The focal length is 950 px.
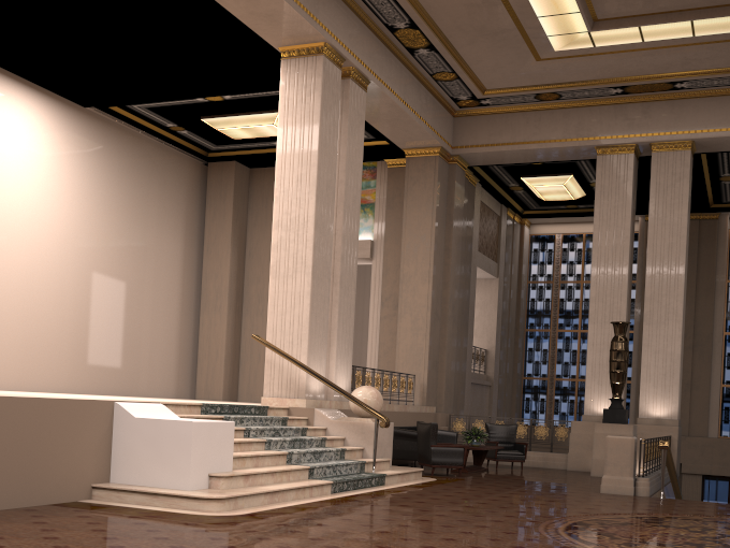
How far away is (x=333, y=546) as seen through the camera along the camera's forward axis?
680cm

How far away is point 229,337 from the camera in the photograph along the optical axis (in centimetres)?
2112

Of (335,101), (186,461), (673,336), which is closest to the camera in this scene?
(186,461)

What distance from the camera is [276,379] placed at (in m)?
14.0

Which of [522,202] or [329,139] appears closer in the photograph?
[329,139]

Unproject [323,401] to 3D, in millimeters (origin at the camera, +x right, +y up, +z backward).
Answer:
(-628, -1936, -14325)

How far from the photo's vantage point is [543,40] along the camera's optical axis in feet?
54.6

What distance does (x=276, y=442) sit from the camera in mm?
11430

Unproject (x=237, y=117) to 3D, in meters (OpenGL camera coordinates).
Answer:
(-2.46, 2.98, -18.60)

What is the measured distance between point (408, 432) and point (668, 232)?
6627 millimetres

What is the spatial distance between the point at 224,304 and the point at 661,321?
362 inches

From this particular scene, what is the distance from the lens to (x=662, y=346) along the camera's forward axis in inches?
719

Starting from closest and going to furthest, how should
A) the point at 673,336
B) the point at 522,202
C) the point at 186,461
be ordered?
the point at 186,461, the point at 673,336, the point at 522,202

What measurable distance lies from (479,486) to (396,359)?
6.47 meters

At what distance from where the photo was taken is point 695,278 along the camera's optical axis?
24.7 meters

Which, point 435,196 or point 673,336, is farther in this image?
point 435,196

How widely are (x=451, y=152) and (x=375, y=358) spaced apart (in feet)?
15.0

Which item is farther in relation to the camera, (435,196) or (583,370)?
(583,370)

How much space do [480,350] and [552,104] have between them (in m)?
6.80

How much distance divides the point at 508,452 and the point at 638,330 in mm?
8842

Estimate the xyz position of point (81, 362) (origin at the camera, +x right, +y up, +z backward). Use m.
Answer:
(-5.40, -1.67, -17.68)

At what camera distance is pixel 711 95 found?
60.7 ft

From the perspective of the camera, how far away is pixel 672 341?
18209mm
